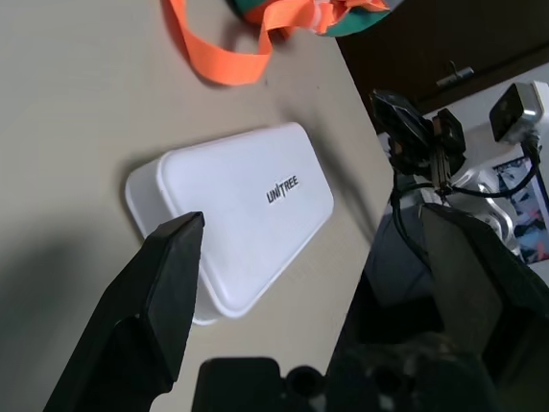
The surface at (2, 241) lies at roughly 134 mm from the camera.
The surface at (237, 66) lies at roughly 286 mm from the camera.
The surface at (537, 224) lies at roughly 2027 mm from the camera.
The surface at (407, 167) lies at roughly 440 mm from the camera.
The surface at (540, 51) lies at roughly 1980 mm from the camera.
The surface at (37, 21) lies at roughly 173 mm from the camera.
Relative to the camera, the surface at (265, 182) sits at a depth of 249 mm.
